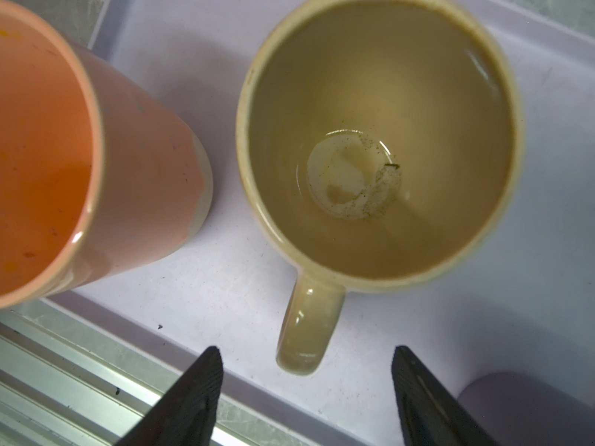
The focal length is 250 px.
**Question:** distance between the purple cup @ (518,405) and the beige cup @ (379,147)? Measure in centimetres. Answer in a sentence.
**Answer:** The distance is about 14.8 centimetres.

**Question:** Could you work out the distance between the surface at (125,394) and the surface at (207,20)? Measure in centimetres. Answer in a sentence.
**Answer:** It comes to 24.7 centimetres.

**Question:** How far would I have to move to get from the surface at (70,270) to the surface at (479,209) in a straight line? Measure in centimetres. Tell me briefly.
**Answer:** 13.0 centimetres

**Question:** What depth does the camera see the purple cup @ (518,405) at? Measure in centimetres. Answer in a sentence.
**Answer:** That's 12.8 centimetres.

